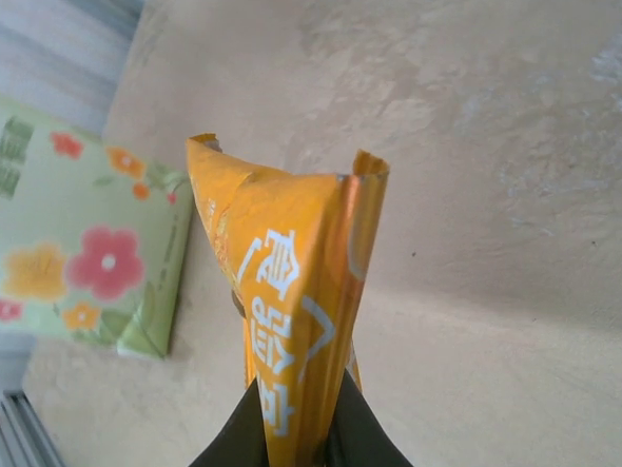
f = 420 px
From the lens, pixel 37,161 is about 0.326 metres away.
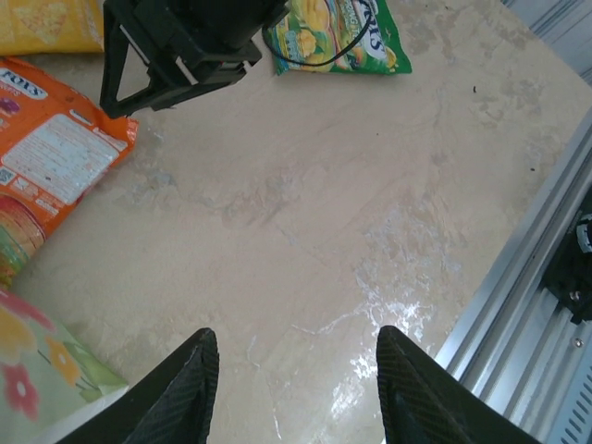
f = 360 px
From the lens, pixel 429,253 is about 0.380 metres away.
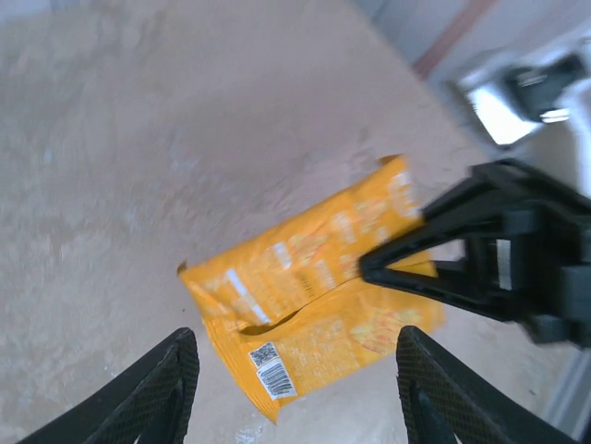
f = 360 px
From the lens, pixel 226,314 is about 0.197 metres away.
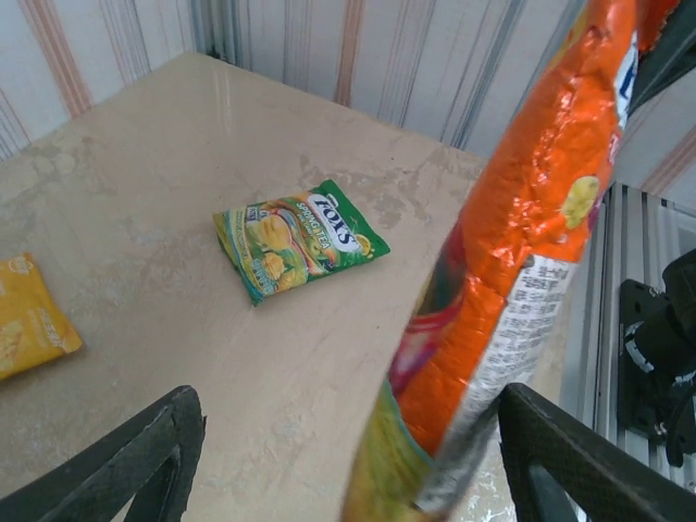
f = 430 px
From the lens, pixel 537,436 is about 0.076 metres away.
